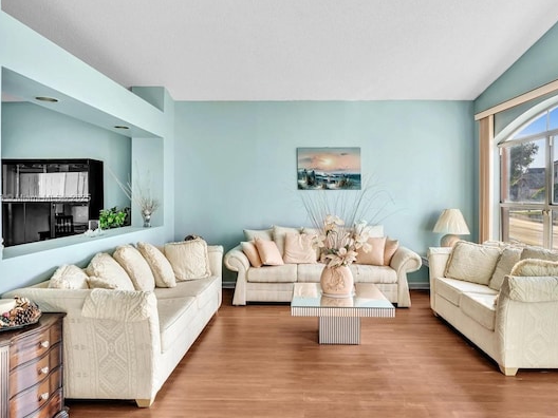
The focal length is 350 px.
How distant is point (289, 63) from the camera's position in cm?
430

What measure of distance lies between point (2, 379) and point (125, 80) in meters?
3.88

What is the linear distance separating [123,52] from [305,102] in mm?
2501

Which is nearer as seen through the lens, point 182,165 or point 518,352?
point 518,352

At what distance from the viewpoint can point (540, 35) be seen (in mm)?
3653

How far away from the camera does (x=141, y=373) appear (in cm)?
231

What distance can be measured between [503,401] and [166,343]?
2328 mm

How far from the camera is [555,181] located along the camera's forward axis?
12.6 ft

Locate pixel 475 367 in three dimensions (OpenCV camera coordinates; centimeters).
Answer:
(157, 127, 277)

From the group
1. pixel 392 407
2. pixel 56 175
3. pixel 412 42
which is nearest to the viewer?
pixel 392 407

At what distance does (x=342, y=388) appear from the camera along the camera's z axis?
2484 mm

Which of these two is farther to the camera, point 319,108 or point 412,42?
point 319,108

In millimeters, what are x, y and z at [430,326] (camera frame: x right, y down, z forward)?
(1608, 1244, 3671)

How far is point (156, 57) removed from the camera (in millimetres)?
4133

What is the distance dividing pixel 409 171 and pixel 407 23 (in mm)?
2242

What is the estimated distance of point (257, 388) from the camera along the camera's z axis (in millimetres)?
2514

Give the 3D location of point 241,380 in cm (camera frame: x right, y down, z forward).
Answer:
(-27, 127, 264)

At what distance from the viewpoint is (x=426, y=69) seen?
4.32m

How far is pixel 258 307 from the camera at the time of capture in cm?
440

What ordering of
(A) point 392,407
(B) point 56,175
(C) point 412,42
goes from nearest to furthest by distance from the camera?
(A) point 392,407 → (C) point 412,42 → (B) point 56,175

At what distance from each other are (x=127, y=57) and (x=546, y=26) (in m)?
4.63

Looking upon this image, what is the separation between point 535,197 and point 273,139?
11.6ft

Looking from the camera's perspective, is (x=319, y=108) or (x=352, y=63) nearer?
(x=352, y=63)
